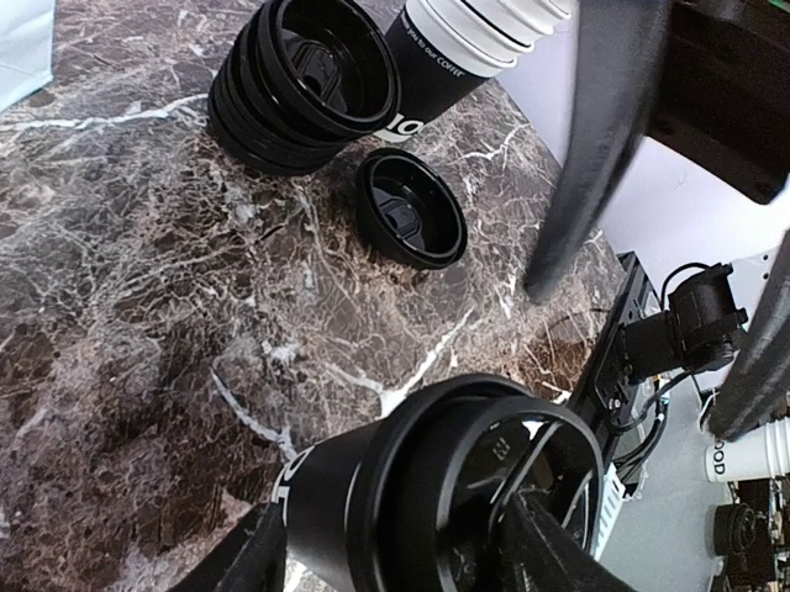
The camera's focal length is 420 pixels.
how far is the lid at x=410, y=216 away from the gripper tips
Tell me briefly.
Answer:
Close to 22 centimeters.
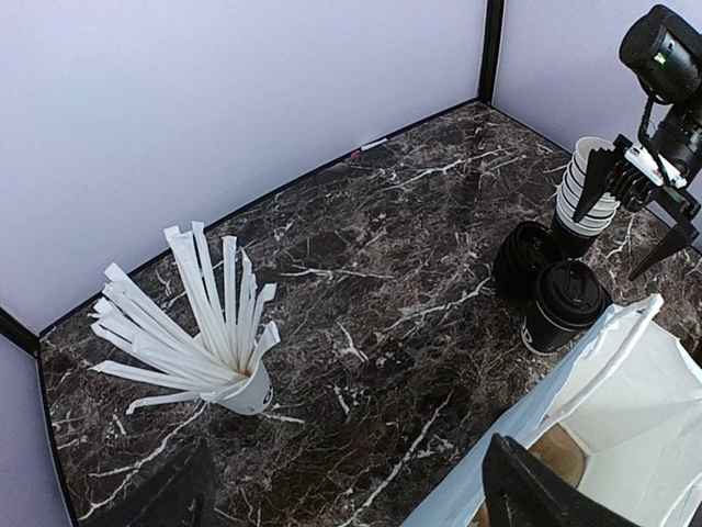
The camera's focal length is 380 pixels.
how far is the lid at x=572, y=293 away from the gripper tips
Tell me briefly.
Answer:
Close to 37 centimeters.
